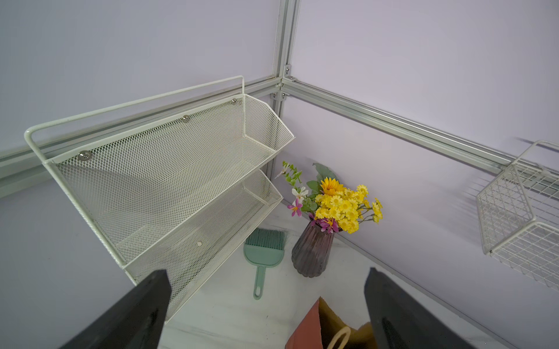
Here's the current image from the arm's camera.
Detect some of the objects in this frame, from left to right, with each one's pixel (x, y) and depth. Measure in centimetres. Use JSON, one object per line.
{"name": "white mesh wall shelf", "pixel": [178, 193], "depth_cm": 36.4}
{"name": "white wire basket", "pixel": [189, 255], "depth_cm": 43.4}
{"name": "green brush", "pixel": [263, 248], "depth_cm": 59.3}
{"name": "purple ribbed vase", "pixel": [310, 254], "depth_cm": 50.3}
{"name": "yellow flower bouquet", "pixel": [331, 205], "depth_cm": 38.2}

